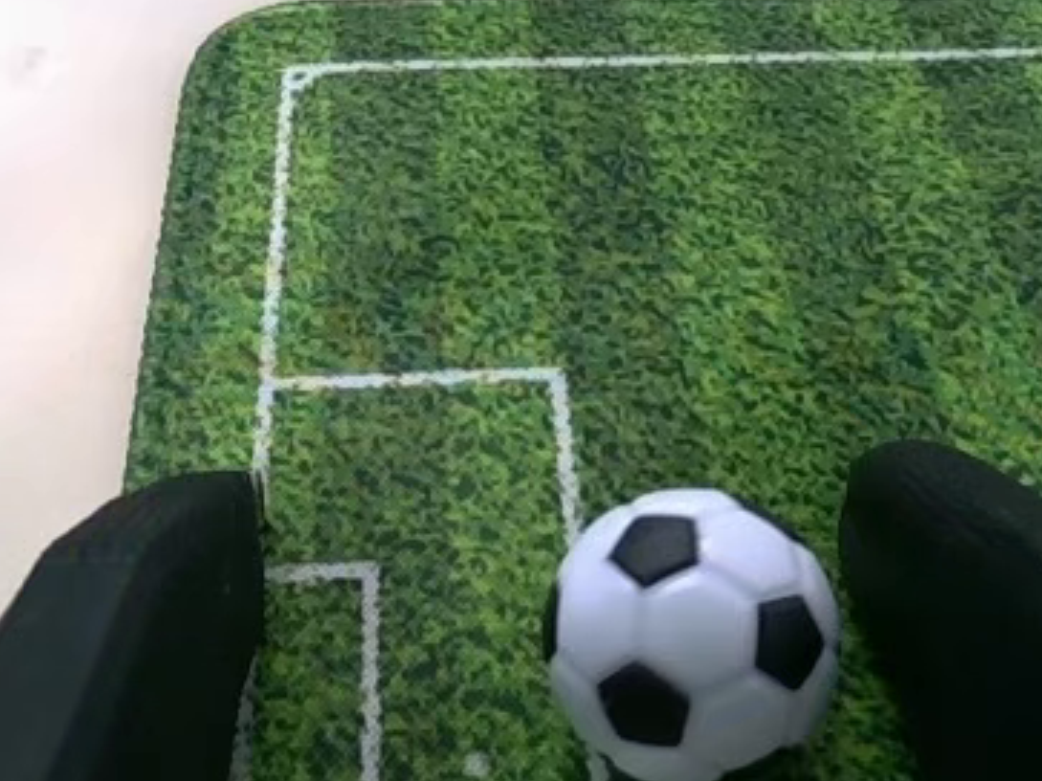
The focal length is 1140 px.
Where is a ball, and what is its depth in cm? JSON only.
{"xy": [690, 630], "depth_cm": 8.5}
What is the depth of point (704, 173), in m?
0.136
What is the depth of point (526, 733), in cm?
9.6
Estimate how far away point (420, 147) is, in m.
0.135
